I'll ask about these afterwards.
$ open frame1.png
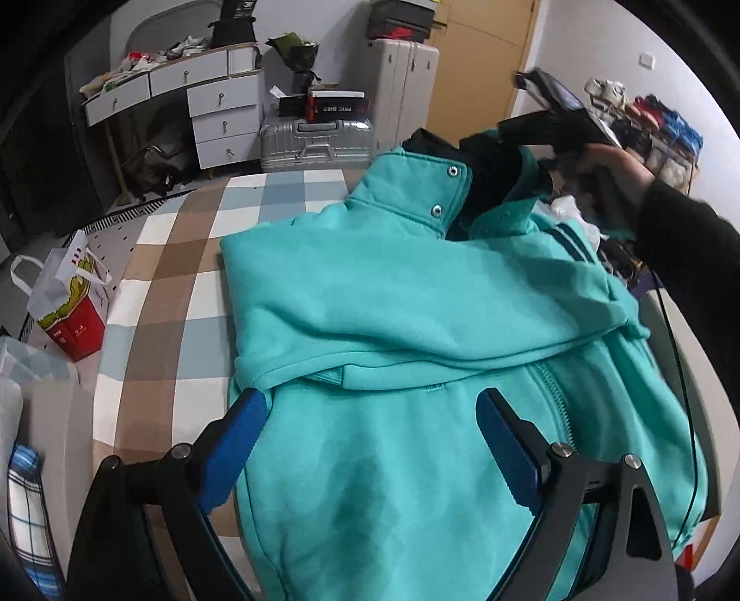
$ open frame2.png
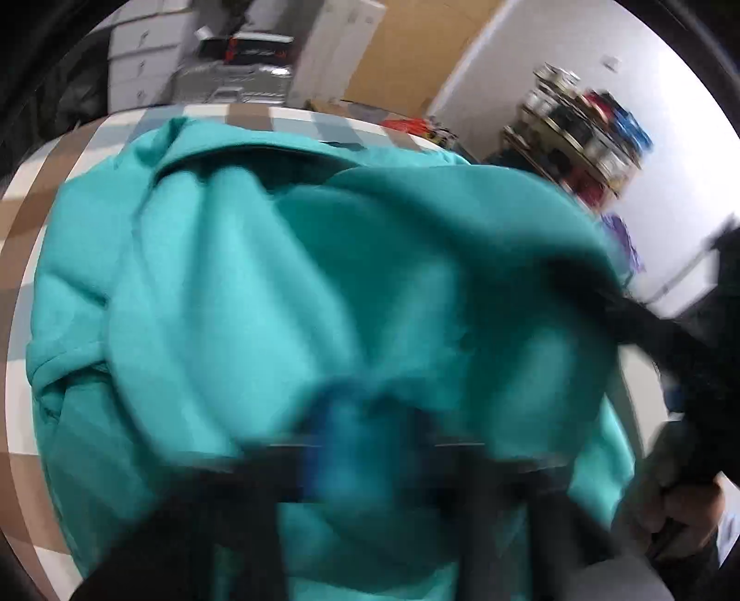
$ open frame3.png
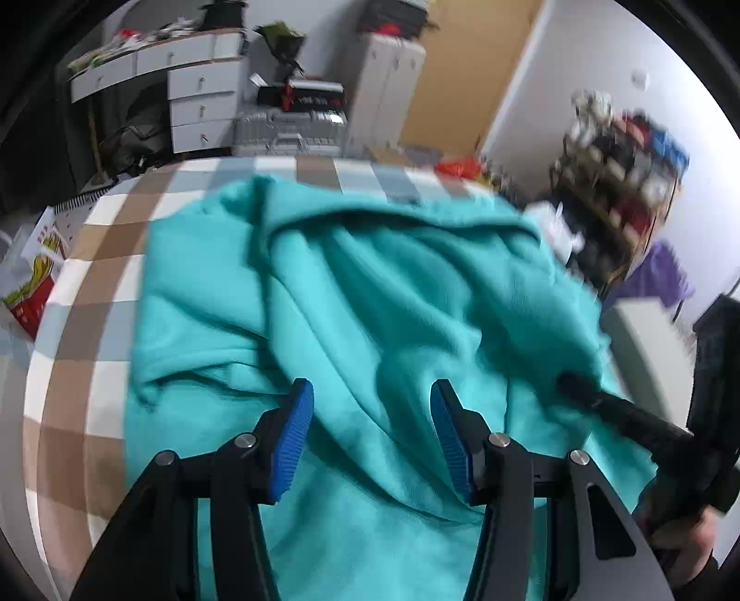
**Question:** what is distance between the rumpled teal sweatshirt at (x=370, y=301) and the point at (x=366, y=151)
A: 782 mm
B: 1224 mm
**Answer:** B: 1224 mm

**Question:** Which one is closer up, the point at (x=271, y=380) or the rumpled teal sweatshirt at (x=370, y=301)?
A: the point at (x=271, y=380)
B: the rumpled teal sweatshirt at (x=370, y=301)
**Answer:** A: the point at (x=271, y=380)

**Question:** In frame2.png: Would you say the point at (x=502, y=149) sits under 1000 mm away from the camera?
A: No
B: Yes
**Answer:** A: No

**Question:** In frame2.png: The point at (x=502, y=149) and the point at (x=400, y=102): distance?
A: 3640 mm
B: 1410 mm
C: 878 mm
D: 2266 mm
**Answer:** C: 878 mm

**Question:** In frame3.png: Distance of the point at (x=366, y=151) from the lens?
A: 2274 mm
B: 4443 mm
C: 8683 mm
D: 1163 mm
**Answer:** D: 1163 mm

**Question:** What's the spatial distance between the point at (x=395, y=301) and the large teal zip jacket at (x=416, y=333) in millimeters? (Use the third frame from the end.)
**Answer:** 27 mm

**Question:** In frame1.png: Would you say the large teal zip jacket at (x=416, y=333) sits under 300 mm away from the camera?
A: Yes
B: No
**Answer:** A: Yes

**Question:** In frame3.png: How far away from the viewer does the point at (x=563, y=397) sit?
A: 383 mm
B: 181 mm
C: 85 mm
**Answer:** B: 181 mm

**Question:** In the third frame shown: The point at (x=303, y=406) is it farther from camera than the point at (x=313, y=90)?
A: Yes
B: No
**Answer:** B: No

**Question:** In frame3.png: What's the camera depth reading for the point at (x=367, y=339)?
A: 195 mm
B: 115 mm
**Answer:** A: 195 mm

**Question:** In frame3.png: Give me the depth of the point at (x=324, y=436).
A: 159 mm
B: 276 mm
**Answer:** A: 159 mm

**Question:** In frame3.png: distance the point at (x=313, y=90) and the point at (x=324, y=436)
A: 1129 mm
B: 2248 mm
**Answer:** A: 1129 mm

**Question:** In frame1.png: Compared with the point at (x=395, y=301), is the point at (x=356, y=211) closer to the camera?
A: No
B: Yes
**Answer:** A: No

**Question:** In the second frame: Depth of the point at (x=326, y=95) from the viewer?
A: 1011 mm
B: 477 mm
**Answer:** A: 1011 mm

